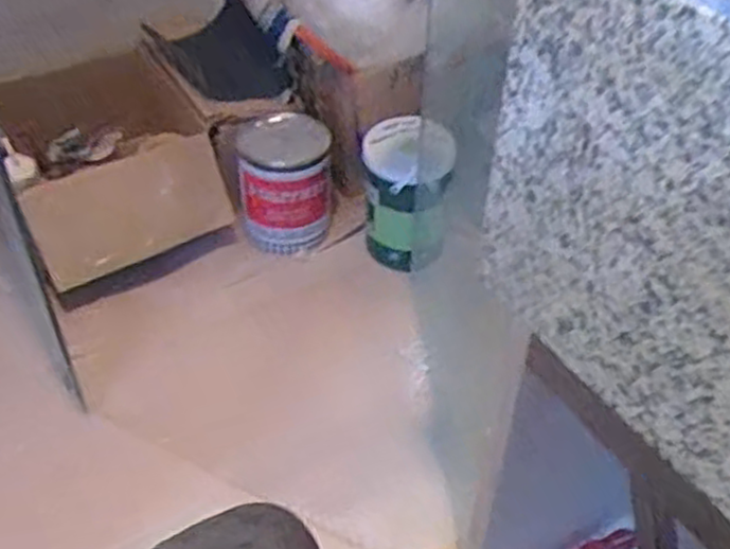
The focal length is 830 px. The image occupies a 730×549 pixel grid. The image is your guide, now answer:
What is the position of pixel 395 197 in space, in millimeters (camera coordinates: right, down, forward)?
(56, -141, 1517)

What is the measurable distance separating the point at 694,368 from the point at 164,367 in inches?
44.89

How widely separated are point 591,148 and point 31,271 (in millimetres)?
1313

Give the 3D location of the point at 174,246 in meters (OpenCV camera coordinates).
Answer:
(-0.359, -0.053, 1.559)

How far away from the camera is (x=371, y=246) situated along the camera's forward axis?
1569 millimetres

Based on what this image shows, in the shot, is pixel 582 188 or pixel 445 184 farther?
pixel 445 184

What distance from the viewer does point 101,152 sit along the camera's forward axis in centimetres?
174.6

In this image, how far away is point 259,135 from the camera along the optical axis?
1612 millimetres

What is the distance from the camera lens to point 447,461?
1.25 m

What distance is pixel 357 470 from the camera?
1281 millimetres

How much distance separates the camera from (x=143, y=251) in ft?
5.01

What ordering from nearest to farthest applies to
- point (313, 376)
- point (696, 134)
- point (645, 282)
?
point (696, 134) → point (645, 282) → point (313, 376)

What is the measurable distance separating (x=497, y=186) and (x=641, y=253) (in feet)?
0.36

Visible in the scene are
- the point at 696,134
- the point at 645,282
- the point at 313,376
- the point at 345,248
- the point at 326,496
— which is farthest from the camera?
the point at 345,248

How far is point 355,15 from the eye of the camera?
1730 mm

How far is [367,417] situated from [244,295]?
13.79 inches

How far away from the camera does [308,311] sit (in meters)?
1.53

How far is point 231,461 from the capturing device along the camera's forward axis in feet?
4.21

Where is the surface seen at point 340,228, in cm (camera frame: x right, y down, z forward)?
(-4.7, -8.8, 157.9)

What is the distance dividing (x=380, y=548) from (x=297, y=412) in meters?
0.29

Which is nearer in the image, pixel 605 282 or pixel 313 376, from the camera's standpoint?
pixel 605 282

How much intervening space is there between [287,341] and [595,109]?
45.05 inches
